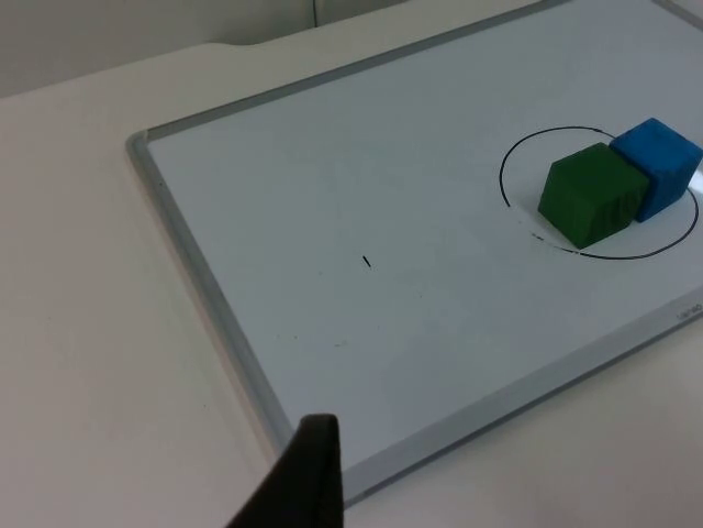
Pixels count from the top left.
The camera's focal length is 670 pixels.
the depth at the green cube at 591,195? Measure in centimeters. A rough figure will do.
48

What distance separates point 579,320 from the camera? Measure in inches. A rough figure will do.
18

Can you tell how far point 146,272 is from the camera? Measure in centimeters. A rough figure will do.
51

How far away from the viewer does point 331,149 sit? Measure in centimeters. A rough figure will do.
60

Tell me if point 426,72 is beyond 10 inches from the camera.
yes

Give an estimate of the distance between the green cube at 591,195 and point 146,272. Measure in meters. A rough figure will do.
0.33

